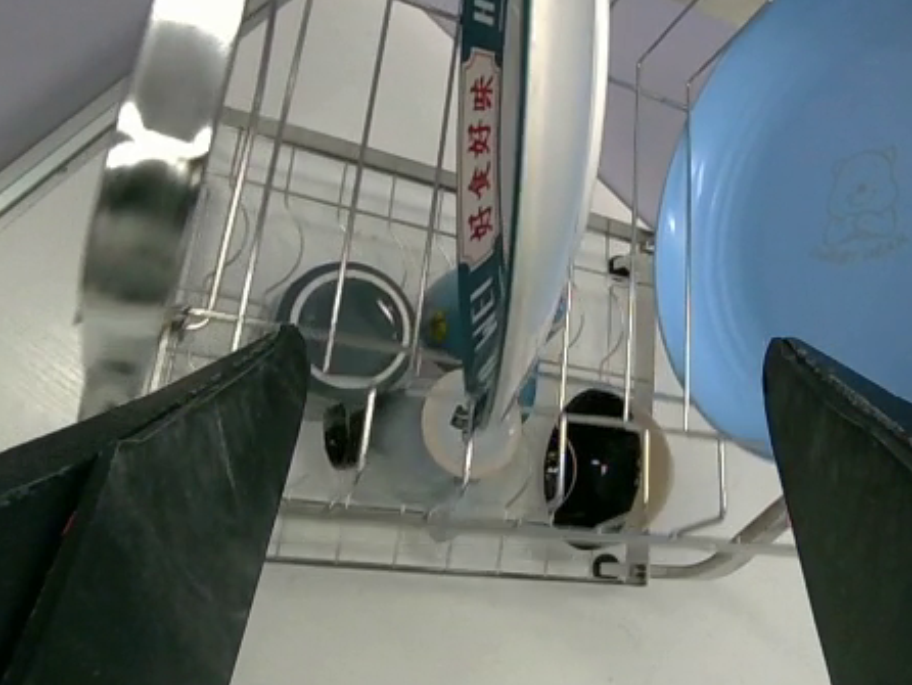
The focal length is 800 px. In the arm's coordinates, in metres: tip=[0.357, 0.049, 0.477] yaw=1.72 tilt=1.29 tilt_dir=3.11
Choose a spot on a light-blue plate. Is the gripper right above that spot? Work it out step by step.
Light-blue plate: pixel (902, 138)
Where the gripper would land: (191, 491)
Offset right in the image ≈ 0.170 m
Offset up in the image ≈ 0.110 m
Image right, in the arm's axes = (cos(yaw), sin(yaw)) = (cos(1.72), sin(1.72)) = (-0.149, 0.989)
Image up, in the arm's axes = (-sin(yaw), cos(yaw)) = (-0.989, -0.149)
Move = offset right × image right + offset up × image up = 0.170 × (-0.149, 0.989) + 0.110 × (-0.989, -0.149) = (-0.134, 0.152) m
Target = tip + move = (0.357, 0.049) + (-0.134, 0.152) = (0.223, 0.201) m
Length of the move = √((-0.134)² + 0.152²) = 0.203 m
Lined up (within 0.02 m)? 0.203 ≥ 0.02, so no
